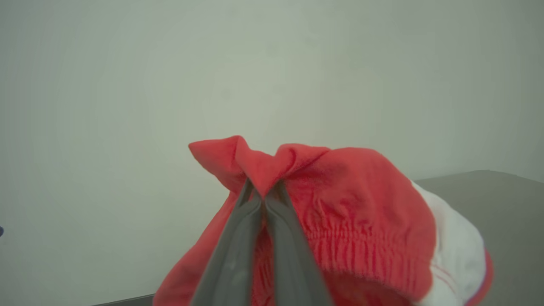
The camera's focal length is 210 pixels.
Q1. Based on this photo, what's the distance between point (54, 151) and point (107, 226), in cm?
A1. 21.5cm

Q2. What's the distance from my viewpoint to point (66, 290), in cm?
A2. 55.3cm

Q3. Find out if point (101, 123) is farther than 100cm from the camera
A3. nope

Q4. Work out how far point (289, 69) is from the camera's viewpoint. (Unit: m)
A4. 0.497m

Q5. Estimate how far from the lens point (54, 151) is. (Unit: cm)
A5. 44.4cm

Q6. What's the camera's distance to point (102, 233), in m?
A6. 0.531m

